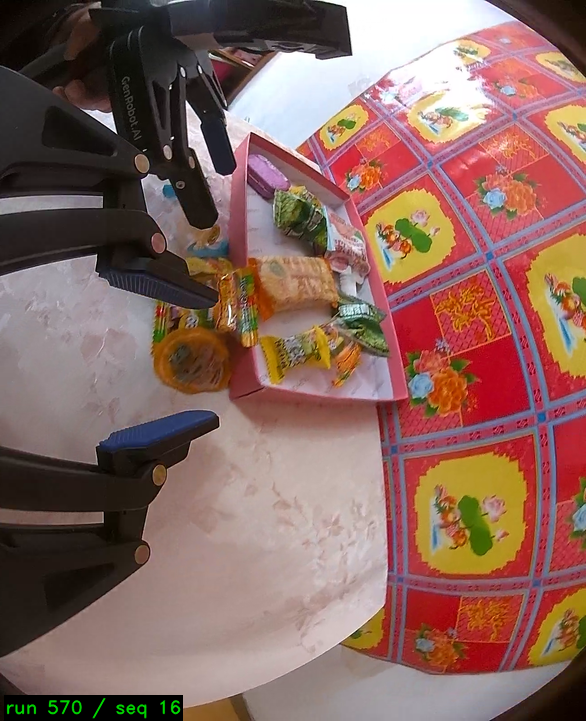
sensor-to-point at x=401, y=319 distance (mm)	265
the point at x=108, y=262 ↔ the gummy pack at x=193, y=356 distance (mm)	79
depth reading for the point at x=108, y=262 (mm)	61
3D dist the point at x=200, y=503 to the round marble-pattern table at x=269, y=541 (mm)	52
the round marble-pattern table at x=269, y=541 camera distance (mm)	145
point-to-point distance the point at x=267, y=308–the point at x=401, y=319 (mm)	154
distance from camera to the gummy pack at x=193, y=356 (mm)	136
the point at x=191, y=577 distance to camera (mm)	107
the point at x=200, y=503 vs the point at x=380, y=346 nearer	point at x=200, y=503
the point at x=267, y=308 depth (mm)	187
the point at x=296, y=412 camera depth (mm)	195
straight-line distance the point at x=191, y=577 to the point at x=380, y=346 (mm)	225
